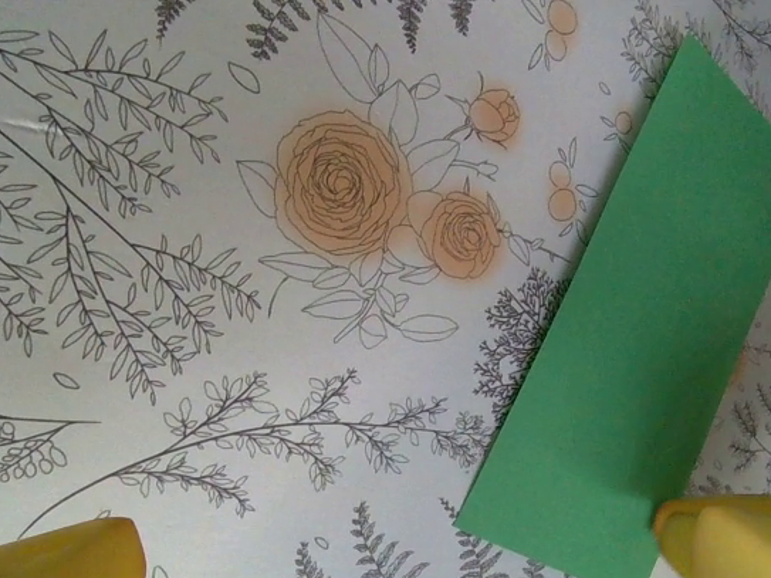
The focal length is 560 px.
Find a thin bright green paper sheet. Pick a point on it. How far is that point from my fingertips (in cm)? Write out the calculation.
Where the fingertips would meet: pixel (416, 541), depth ≈ 9.4 cm
Thin bright green paper sheet: pixel (604, 431), depth ≈ 20.5 cm
Ahead = object depth - fingertip depth = 20.5 - 9.4 = 11.1 cm
Right of the fingertips ≈ 7.2 cm
Down from the fingertips ≈ 0.0 cm
Total distance = sqrt(ahead^2 + right^2 + down^2) = sqrt(11.1^2 + 7.2^2 + 0.0^2) = 13.2 cm
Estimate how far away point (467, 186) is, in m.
0.17
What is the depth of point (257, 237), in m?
0.14
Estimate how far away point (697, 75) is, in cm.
21.1
